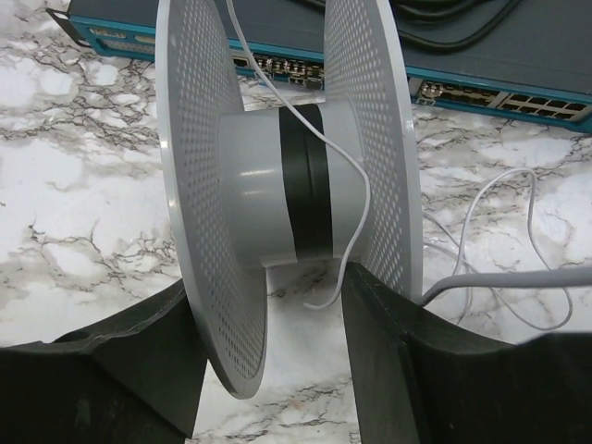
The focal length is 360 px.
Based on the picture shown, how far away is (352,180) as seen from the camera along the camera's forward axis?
0.147 m

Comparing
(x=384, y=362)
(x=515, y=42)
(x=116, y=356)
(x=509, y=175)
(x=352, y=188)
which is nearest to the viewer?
(x=116, y=356)

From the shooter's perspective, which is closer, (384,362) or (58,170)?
(384,362)

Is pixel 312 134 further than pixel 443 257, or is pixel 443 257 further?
pixel 443 257

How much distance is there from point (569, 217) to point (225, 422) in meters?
0.310

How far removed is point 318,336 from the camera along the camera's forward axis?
0.274 m

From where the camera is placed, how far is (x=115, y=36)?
0.293m

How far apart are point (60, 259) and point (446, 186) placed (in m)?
0.318

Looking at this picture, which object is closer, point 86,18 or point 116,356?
point 116,356

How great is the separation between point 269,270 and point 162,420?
0.202 m

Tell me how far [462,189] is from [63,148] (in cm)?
33.7

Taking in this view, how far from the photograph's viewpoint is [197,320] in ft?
0.348

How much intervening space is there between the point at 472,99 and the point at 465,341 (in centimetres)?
27.3

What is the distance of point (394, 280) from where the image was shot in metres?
0.119

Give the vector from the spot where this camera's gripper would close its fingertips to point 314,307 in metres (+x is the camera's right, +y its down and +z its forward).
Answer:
(0.018, 0.043, 0.127)

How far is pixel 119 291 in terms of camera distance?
0.933 feet

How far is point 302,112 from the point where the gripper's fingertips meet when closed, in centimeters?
7.1

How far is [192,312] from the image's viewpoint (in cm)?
10.5

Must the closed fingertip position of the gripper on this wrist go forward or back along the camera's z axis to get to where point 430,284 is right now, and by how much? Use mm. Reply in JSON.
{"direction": "forward", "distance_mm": 130}

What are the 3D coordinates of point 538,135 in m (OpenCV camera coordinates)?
(0.201, -0.076, 0.299)

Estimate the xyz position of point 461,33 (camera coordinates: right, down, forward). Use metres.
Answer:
(0.122, -0.144, 0.268)

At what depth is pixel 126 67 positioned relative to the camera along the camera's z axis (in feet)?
1.054

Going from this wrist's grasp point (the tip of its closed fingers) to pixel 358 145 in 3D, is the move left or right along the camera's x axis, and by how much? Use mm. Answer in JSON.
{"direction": "right", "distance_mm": 31}

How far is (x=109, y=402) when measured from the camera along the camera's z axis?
0.061 meters

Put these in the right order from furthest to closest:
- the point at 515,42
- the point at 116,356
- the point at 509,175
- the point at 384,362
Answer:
1. the point at 509,175
2. the point at 515,42
3. the point at 384,362
4. the point at 116,356

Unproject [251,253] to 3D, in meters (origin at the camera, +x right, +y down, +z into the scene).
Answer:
(-0.020, 0.012, 0.156)

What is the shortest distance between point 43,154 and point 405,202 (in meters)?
0.329
